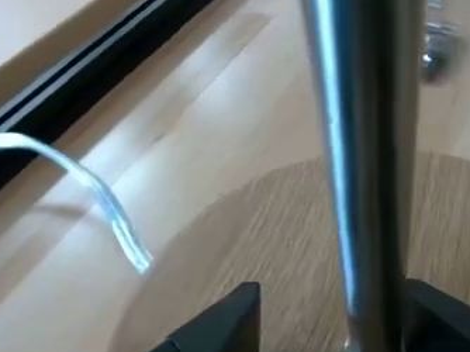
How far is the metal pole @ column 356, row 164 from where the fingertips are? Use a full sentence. Distance from the claw tips to the metal pole @ column 356, row 164 is estimated at 56 millimetres.
